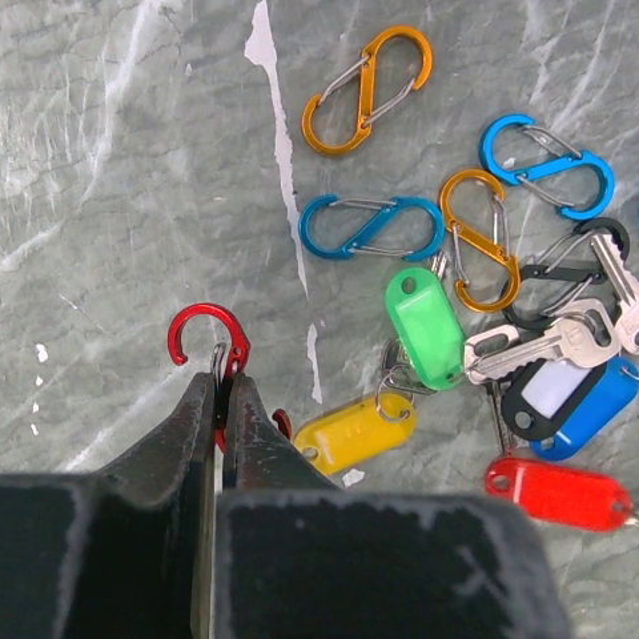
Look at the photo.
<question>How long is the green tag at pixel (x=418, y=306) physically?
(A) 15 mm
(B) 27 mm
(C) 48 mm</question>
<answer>C</answer>
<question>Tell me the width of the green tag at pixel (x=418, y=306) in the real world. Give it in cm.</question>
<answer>2.1 cm</answer>
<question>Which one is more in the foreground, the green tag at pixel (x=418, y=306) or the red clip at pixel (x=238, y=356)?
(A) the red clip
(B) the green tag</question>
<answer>A</answer>
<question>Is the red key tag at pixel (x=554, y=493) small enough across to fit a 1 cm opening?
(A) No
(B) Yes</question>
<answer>A</answer>
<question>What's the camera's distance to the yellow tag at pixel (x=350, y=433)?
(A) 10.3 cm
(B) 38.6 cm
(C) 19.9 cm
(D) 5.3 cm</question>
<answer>C</answer>
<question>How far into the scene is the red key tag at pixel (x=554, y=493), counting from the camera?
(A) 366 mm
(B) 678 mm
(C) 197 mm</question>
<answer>C</answer>
